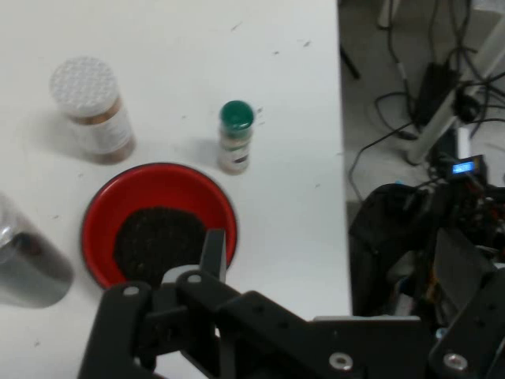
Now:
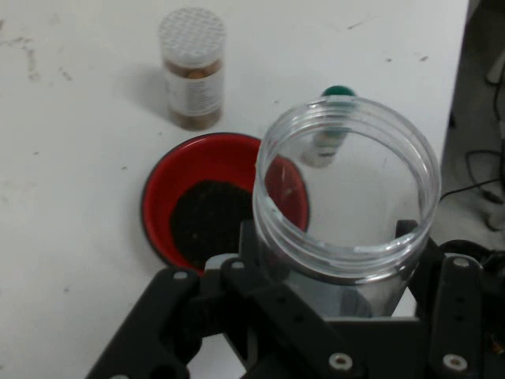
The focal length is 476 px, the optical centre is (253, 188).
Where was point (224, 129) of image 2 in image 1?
[142, 156]
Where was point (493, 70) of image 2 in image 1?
[382, 14]
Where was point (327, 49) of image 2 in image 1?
[218, 53]
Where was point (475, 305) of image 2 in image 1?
on the gripper
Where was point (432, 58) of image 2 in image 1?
[314, 42]
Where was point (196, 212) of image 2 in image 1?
[135, 243]
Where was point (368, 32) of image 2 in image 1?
[251, 28]
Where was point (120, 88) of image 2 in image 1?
[30, 141]
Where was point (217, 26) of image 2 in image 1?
[106, 70]
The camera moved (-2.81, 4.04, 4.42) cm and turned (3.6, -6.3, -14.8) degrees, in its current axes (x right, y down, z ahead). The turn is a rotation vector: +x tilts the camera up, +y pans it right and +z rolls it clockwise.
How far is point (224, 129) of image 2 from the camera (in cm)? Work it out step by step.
In image 1: (142, 156)
Lens distortion: small
With the camera's turn undone = (142, 156) rotated by (-3.6, 6.3, 14.8) degrees = (203, 166)
Parallax in y = 166 - 129 = 37 px
Pixels from centre = 166 - 188 = -22 px
Depth = (focal length · move down - pixels from centre · move ahead) / parallax = (476 · 4.04 - (-22) · 4.42) / 37 = (1923.04 - (-97.24)) / 37 = 2020.28 / 37 = 54.6 cm
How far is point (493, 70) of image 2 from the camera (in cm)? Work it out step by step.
In image 1: (382, 14)
Lens distortion: small
With the camera's turn undone = (382, 14) rotated by (-3.6, 6.3, 14.8) degrees = (475, 87)
Parallax in x = 475 - 493 = -18 px
Pixels from centre = 475 - 253 = 222 px
Depth = (focal length · move right - pixels from centre · move ahead) / parallax = (476 · (-2.81) - 222 · 4.42) / (-18) = (-1337.56 - 981.24) / (-18) = -2318.8 / (-18) = 128.8 cm
